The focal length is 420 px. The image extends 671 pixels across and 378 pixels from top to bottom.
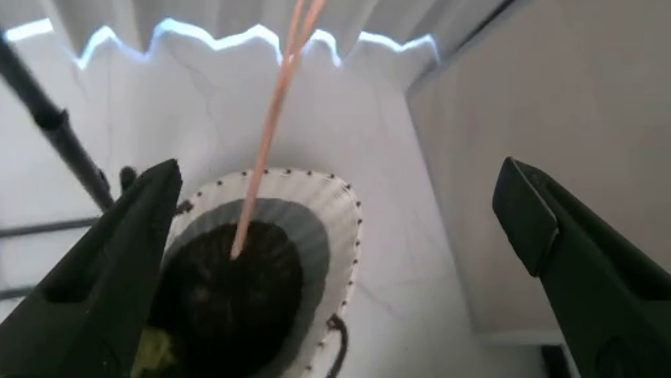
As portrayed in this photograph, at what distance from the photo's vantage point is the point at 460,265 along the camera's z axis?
51.01 inches

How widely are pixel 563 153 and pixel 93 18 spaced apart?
1.201 meters

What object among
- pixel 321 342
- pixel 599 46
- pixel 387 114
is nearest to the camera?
pixel 321 342

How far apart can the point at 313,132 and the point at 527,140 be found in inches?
22.93

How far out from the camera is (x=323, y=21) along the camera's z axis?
1.224 meters

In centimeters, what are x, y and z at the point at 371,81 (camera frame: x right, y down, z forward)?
(11.8, -35.8, 140.4)

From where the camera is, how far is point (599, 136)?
35.61 inches

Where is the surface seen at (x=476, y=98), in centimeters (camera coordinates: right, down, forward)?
(38.5, -25.0, 118.1)

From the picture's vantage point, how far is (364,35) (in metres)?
1.394

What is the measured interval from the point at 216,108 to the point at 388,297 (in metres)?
0.733

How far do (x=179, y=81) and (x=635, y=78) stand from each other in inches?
42.83

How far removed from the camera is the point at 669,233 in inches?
32.13

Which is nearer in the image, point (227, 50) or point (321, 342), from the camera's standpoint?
point (321, 342)

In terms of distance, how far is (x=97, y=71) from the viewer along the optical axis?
1.109m

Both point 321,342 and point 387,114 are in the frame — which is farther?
point 387,114

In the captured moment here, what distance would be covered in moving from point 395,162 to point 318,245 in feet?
1.741

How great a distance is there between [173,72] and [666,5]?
113.3cm

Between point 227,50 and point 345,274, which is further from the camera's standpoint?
point 227,50

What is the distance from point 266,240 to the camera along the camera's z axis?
1024 mm

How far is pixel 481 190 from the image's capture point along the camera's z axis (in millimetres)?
1197

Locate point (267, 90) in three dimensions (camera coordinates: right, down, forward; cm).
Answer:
(-20.8, -29.9, 126.1)

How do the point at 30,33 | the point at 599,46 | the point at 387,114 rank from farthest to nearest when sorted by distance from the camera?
the point at 387,114, the point at 30,33, the point at 599,46

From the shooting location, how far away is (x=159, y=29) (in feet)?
3.789
